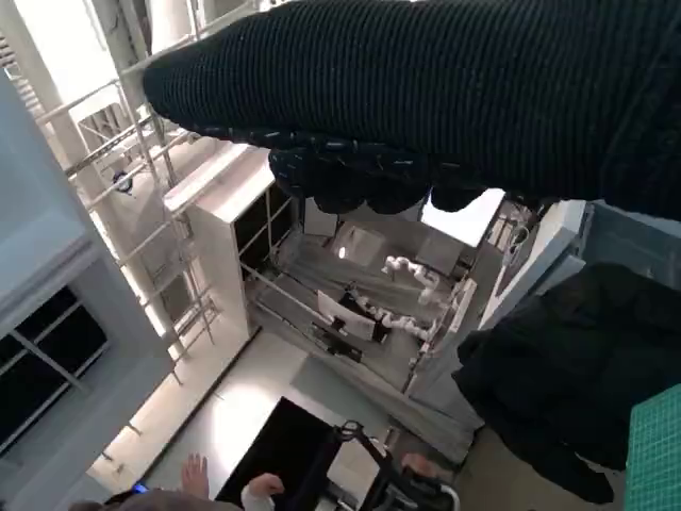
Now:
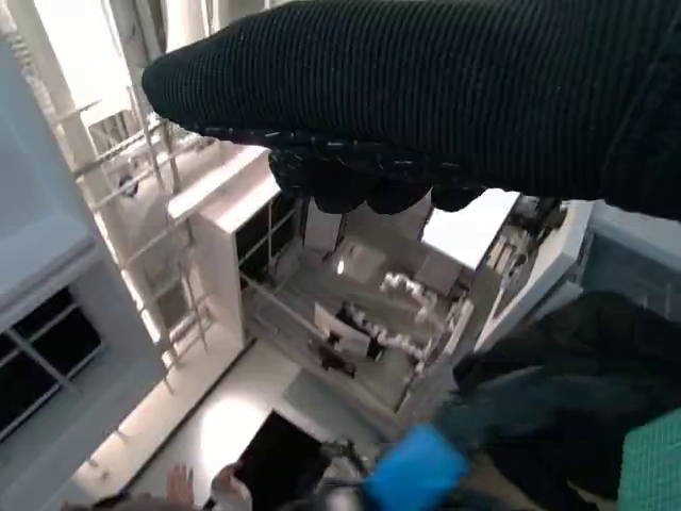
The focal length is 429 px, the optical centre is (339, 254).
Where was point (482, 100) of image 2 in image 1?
on the gripper
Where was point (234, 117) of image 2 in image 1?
on the gripper
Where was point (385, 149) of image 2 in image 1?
on the gripper
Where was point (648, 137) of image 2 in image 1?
on the gripper
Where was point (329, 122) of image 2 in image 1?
on the gripper
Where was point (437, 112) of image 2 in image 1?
on the gripper
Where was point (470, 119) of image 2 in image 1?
on the gripper
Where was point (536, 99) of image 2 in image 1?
on the gripper
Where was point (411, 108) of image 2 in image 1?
on the gripper
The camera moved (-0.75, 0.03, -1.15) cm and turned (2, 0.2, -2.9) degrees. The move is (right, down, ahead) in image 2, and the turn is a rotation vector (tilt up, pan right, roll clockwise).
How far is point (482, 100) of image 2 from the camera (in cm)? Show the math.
Match in image 1: it moves with the camera, so can't triangulate
Estimated depth ≈ 6.0 cm
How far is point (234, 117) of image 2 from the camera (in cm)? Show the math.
Match in image 1: it moves with the camera, so can't triangulate
Estimated depth ≈ 7.6 cm
